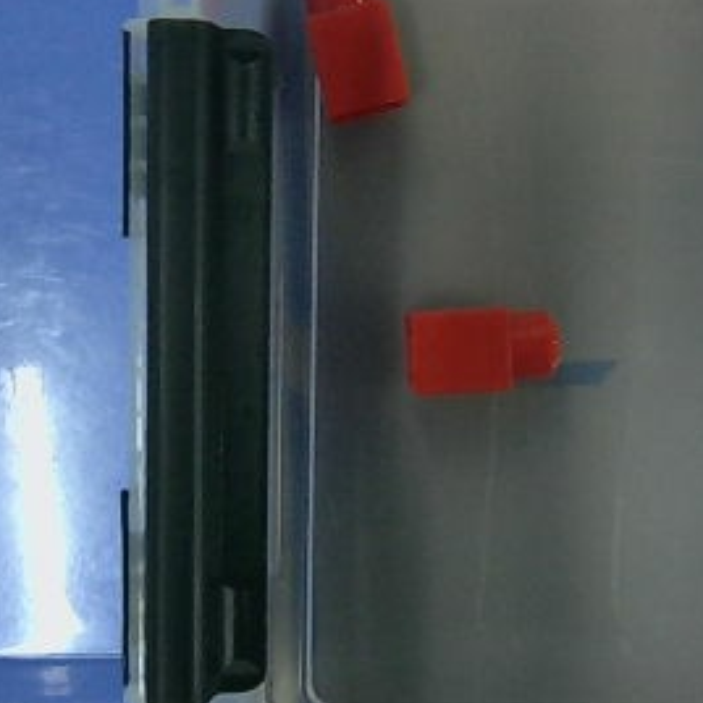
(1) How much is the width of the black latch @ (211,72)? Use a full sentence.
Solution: The black latch @ (211,72) measures 32 mm across.
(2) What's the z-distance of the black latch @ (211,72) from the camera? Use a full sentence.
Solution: By my estimate, the black latch @ (211,72) is 309 mm from the camera.
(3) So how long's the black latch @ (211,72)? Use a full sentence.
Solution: Measured along its longest side, the black latch @ (211,72) is about 175 mm.
